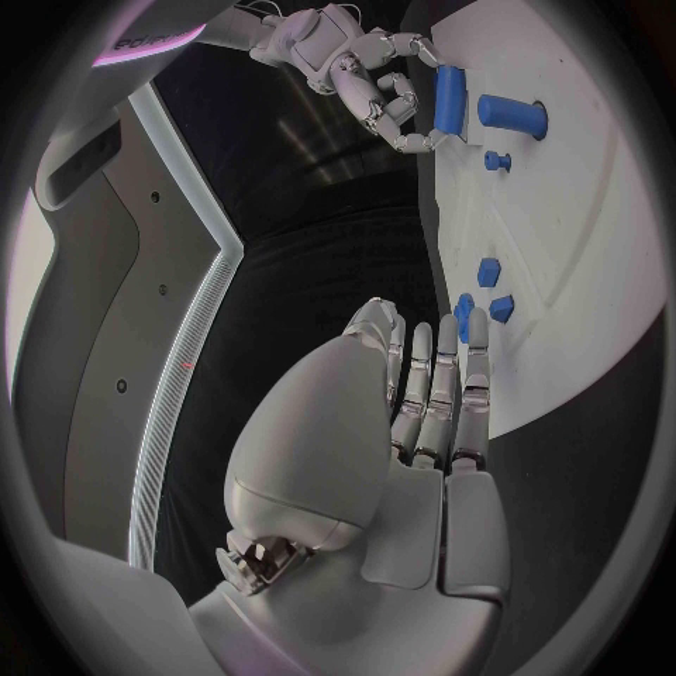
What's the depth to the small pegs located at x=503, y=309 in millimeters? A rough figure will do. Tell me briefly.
In camera coordinates, the small pegs located at x=503, y=309 has a depth of 123mm.
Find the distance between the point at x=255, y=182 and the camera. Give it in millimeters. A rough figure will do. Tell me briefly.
The point at x=255, y=182 lies at roughly 1237mm from the camera.
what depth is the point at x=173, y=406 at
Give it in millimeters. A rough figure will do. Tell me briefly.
From the lens, the point at x=173, y=406 is about 1036mm away.
